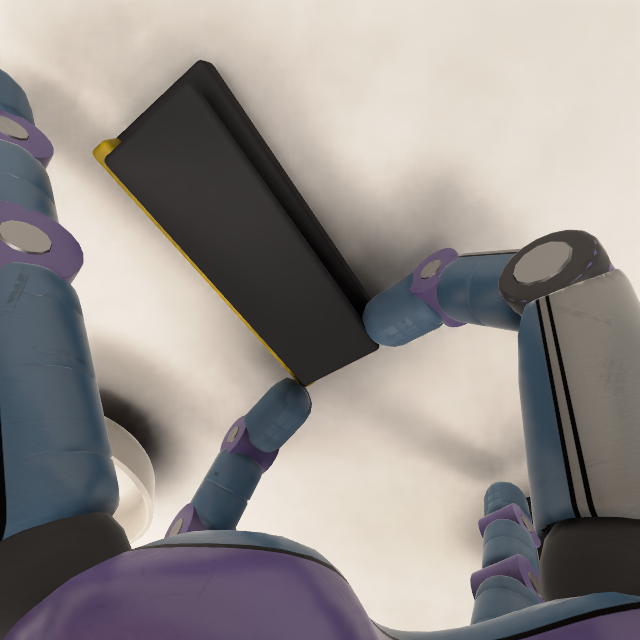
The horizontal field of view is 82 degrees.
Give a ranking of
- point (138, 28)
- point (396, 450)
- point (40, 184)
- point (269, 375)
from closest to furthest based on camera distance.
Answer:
point (40, 184) → point (138, 28) → point (269, 375) → point (396, 450)

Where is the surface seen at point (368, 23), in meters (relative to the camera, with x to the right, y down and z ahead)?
(0.015, -0.094, 0.115)

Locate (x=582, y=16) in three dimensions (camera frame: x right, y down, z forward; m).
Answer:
(0.082, -0.094, 0.113)

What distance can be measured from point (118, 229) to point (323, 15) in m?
0.109

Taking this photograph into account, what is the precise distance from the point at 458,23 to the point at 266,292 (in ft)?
0.349

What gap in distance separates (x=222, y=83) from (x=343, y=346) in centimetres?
10.0

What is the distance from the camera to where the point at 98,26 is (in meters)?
0.116

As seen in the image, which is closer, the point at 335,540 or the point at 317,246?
the point at 317,246

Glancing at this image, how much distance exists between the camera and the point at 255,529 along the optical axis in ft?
0.857

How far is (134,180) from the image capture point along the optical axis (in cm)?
11.5

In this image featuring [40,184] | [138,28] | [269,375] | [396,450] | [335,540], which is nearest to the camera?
[40,184]

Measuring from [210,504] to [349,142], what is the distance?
149mm

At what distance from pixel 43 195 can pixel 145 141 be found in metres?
0.036

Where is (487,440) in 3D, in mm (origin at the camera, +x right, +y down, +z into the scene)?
(97, 70, 210)

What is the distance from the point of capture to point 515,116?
0.417 feet

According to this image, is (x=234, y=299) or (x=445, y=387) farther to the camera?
(x=445, y=387)

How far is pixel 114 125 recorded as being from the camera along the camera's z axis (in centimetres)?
13.1

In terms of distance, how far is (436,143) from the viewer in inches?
5.19

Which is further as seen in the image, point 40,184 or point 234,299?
point 234,299

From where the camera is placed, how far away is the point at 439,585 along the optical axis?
0.979 ft

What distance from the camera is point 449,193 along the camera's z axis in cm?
14.1

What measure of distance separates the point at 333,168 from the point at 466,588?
0.343 m

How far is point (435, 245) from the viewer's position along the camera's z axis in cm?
15.1
